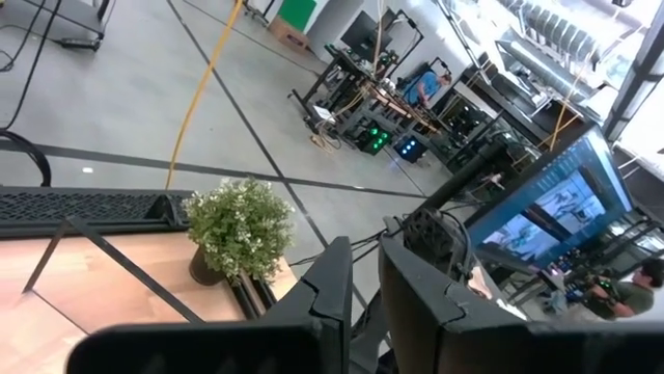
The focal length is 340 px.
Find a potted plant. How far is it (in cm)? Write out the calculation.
Location: (241, 230)
Edge pixels: (188, 236), (292, 226)
Size in the image = √((292 − 188)² + (236 − 226)²) = 104 px
Real size ≈ 16.8 cm
Distance from the camera = focal length × real size ÷ size in the image = 340 × 16.8 ÷ 104 = 54.9 cm
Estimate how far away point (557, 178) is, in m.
0.805
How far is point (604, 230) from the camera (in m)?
1.212
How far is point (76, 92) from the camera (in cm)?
203.0
